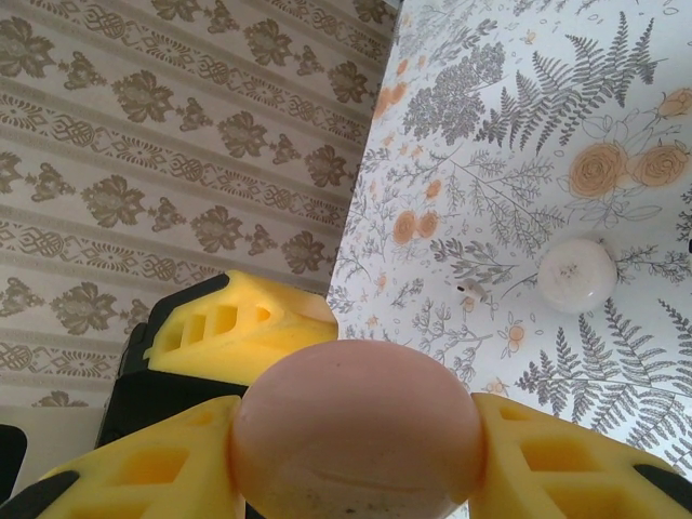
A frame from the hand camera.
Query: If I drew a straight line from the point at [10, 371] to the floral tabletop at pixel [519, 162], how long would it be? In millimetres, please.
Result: 606 millimeters
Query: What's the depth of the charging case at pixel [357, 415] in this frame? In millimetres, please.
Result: 68 millimeters
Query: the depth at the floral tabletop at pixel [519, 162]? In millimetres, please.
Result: 355 millimeters
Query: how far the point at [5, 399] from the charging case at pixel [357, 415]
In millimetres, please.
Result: 610 millimeters
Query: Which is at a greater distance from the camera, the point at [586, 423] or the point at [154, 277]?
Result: The point at [154, 277]
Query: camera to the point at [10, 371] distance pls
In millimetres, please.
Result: 498 millimeters
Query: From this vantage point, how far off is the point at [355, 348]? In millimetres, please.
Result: 76 millimeters
